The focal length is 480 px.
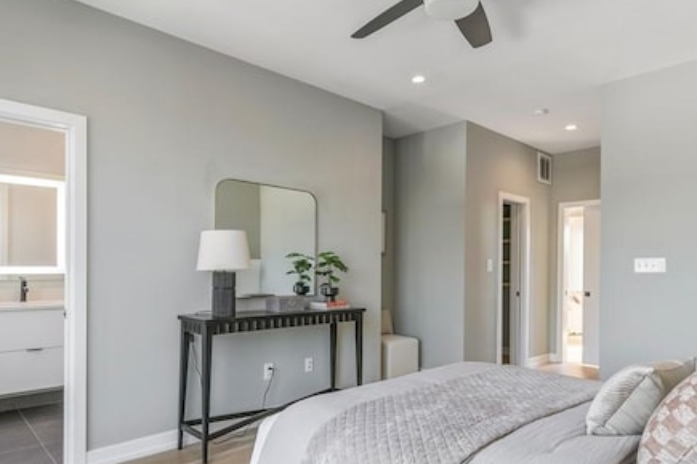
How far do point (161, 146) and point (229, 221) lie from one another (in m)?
0.67

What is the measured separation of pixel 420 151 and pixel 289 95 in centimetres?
197

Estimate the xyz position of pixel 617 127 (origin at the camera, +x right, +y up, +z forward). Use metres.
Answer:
(2.11, 0.82, 3.92)

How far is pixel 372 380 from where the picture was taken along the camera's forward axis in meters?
4.35

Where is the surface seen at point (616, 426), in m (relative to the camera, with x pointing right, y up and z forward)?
(0.79, -0.58, 1.43)

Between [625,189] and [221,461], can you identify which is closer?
[221,461]

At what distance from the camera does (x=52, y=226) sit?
14.3 feet

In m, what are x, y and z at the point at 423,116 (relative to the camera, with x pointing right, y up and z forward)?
(0.73, 1.13, 4.81)

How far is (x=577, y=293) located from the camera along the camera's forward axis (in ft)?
25.0

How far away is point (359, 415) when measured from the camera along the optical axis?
1.58 metres

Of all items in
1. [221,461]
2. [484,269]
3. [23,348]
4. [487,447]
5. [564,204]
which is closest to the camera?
[487,447]

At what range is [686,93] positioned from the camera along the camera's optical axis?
3594 millimetres

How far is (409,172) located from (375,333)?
1.96 meters

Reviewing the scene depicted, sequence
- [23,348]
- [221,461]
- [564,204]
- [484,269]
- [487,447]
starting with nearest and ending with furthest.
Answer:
1. [487,447]
2. [221,461]
3. [23,348]
4. [484,269]
5. [564,204]

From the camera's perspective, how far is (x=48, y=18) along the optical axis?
2673mm

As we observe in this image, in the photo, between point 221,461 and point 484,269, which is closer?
point 221,461

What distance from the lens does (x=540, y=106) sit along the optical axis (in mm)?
4507

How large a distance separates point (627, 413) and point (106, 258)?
2.67 metres

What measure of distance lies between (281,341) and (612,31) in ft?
10.0

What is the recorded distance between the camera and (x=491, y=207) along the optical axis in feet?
17.4

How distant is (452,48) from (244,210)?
1.82 meters

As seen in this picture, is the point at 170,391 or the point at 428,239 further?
the point at 428,239

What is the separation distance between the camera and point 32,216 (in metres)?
4.27
